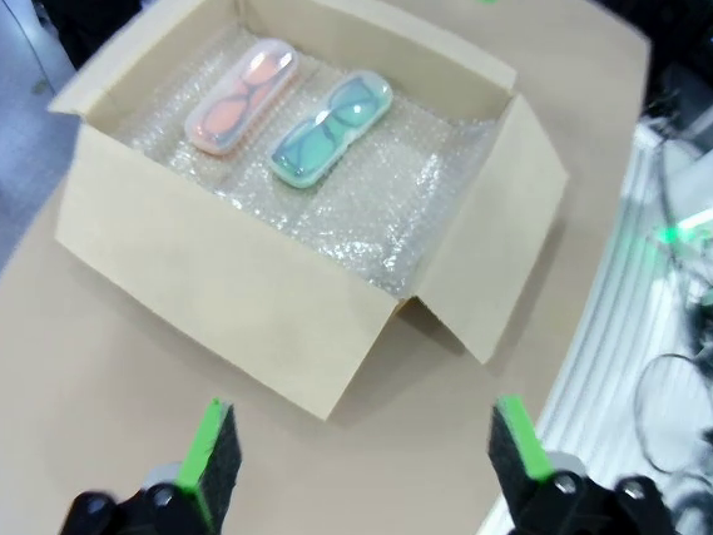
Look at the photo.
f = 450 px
Is pixel 504,338 nearer the camera than pixel 35,153 is?
Yes

Is pixel 350,132 nearer the camera than pixel 386,515 is?
No

Is pixel 454,149 nearer the camera than pixel 484,519 is?
No

Checking: how far is pixel 614,88 from my camera right now? Tell me briefly.
Roughly 580 millimetres.

